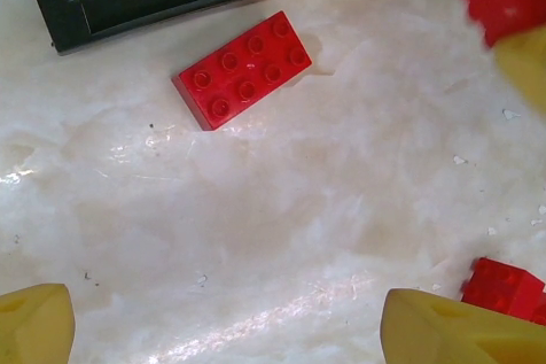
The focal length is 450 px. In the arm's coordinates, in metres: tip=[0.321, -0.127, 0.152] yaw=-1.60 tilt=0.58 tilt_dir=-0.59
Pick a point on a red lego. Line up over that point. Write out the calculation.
Red lego: pixel (258, 61)
Where the gripper would land: (134, 220)
Offset right in the image ≈ 0.057 m
Offset up in the image ≈ 0.079 m
Image right, in the arm's axes = (cos(yaw), sin(yaw)) = (cos(-1.60), sin(-1.60)) = (-0.029, -1.000)
Image up, in the arm's axes = (-sin(yaw), cos(yaw)) = (1.000, -0.029)
Move = offset right * image right + offset up * image up = 0.057 * (-0.029, -1.000) + 0.079 * (1.000, -0.029) = (0.077, -0.059) m
Target = tip + move = (0.321, -0.127) + (0.077, -0.059) = (0.398, -0.186) m
Length of the move = sqrt(0.077^2 + (-0.059)^2) = 0.097 m
Lined up already (within 0.02 m)? 0.097 >= 0.02, so no
